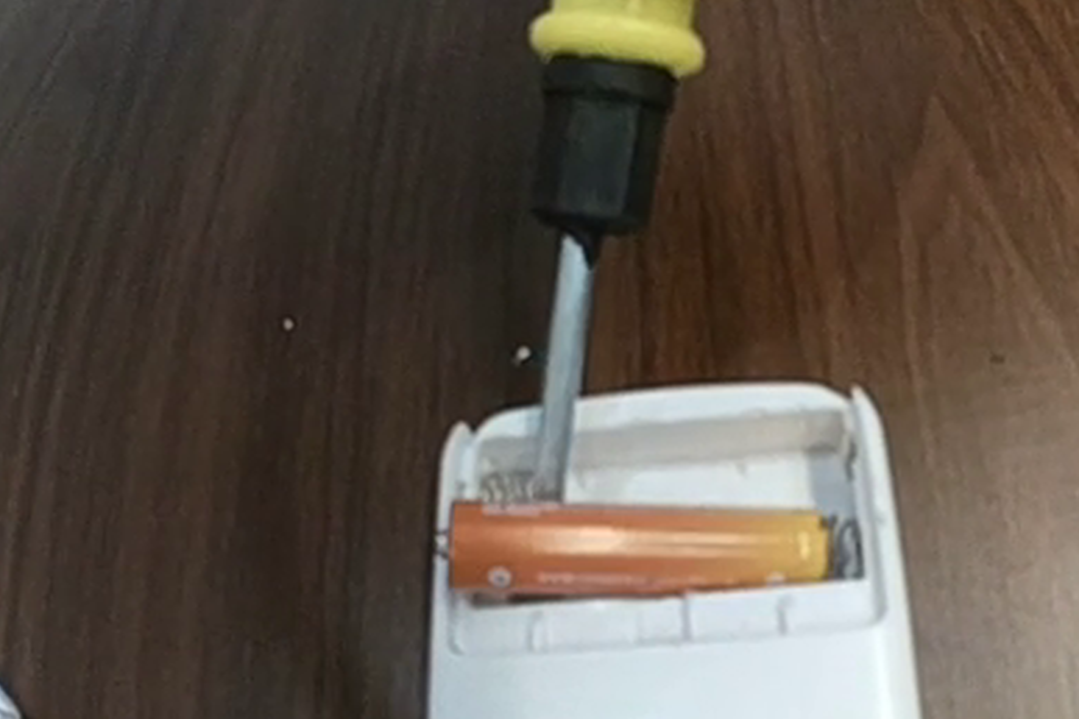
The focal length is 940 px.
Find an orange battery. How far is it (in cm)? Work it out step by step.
Position in the image: (539, 544)
Opposite edges: (447, 547), (832, 556)
Size in the image = √((832 − 447)² + (556 − 547)²) = 385 px
Real size ≈ 4.3 cm
Distance = focal length × real size / size in the image = 940 × 4.3 / 385 = 10.5 cm
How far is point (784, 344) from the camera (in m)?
0.132
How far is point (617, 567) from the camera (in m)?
0.102
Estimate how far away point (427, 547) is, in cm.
12.4
